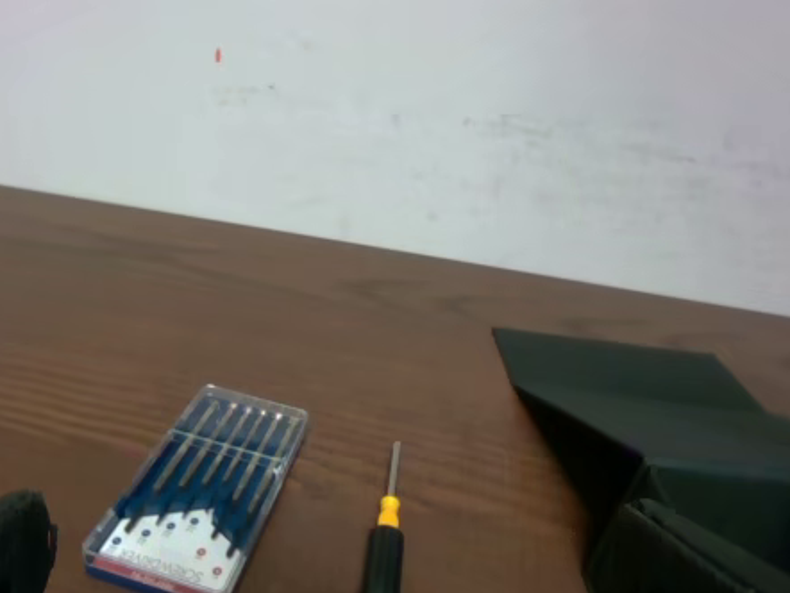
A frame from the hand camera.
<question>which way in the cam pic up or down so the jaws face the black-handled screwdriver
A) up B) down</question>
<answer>B) down</answer>
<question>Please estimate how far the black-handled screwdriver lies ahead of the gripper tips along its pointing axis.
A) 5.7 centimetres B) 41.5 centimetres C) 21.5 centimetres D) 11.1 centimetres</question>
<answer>D) 11.1 centimetres</answer>
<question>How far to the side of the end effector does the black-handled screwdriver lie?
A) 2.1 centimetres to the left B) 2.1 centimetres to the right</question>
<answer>B) 2.1 centimetres to the right</answer>
